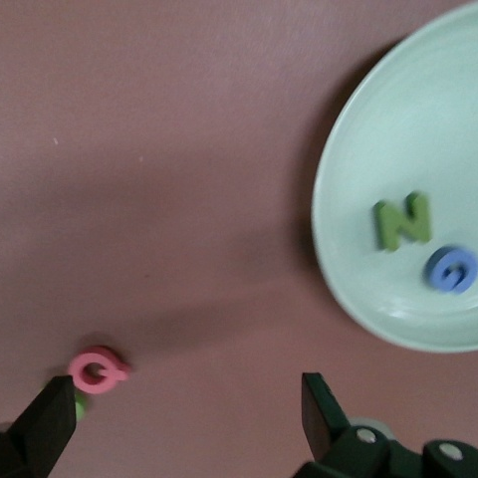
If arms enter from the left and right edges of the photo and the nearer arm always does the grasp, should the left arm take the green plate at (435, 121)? No.
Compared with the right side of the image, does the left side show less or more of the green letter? Less.
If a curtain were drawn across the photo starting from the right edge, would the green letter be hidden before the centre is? Yes.
